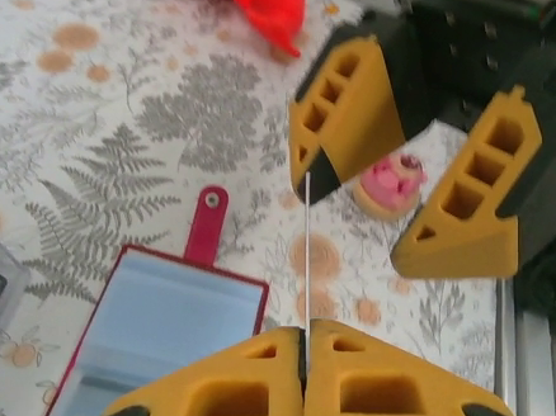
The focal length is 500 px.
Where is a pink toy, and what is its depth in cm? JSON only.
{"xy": [389, 189], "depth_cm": 40.3}
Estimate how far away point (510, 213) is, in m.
0.141
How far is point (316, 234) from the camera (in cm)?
39.2
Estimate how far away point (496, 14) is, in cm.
16.8
